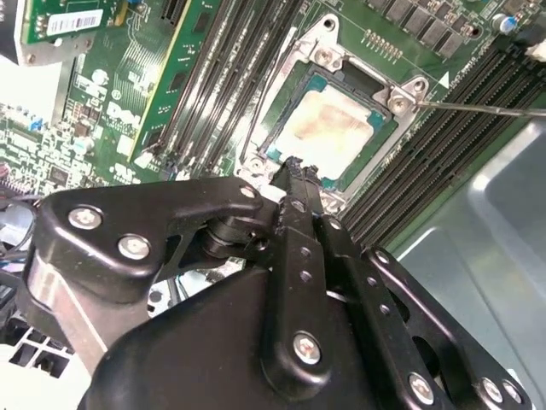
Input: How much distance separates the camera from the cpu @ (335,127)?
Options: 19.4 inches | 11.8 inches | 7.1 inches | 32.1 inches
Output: 7.1 inches
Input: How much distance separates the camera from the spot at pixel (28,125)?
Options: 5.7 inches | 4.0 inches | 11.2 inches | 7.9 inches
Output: 7.9 inches
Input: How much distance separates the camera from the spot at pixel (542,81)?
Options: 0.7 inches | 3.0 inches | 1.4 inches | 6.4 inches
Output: 6.4 inches
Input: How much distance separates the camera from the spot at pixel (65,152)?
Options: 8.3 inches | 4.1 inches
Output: 8.3 inches
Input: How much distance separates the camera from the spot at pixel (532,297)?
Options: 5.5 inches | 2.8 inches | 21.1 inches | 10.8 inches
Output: 5.5 inches
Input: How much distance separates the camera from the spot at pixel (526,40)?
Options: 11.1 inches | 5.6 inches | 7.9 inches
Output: 5.6 inches
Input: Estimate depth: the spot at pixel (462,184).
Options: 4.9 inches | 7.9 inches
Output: 7.9 inches
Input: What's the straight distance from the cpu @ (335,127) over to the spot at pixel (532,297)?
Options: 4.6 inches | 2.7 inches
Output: 4.6 inches
